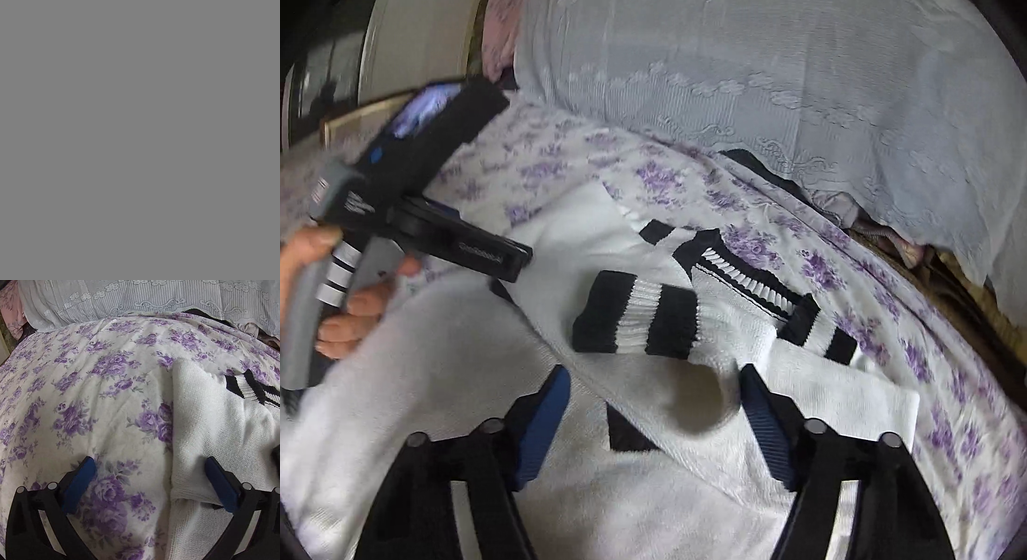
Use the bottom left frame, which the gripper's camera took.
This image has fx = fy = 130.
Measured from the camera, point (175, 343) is 8.1 inches away.
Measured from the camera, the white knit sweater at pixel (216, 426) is 4.3 inches away.
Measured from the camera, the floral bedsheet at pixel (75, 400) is 5.6 inches away.
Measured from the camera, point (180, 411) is 4.8 inches away.
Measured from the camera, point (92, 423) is 4.8 inches away.
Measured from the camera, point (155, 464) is 3.9 inches away.
